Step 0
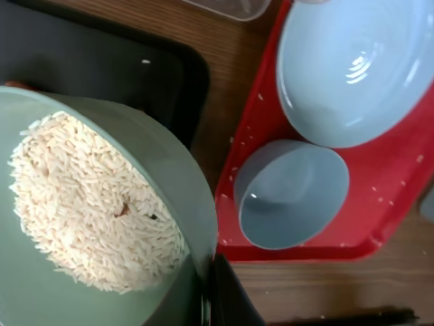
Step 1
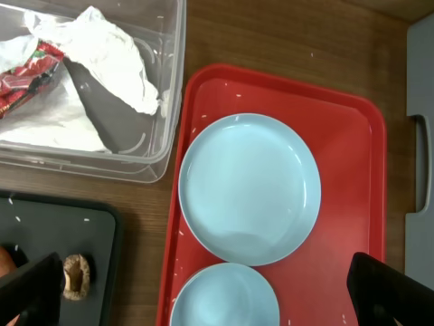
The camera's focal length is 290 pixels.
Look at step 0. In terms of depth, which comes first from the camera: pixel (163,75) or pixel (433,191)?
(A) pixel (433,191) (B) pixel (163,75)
B
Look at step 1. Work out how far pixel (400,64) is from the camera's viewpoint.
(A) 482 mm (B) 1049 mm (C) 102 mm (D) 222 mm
A
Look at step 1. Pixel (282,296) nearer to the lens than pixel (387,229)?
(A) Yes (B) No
A
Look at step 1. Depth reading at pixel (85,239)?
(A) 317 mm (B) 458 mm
A
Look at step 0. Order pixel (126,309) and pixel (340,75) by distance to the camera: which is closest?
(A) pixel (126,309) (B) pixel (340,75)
A
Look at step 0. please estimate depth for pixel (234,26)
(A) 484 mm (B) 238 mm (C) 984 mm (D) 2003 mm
B
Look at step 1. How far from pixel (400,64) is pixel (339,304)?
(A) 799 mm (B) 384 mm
B
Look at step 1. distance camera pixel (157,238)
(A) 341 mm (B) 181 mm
A
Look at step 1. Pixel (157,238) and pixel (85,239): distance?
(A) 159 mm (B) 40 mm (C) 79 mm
C
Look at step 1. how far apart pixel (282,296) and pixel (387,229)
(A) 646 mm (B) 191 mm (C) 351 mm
B
